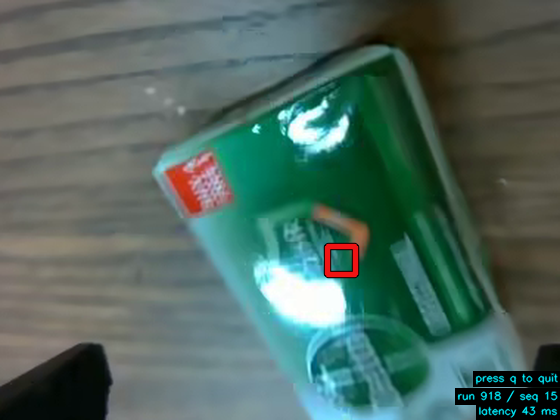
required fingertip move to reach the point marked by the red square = 6 mm to the right, 20 mm up, 11 mm forward
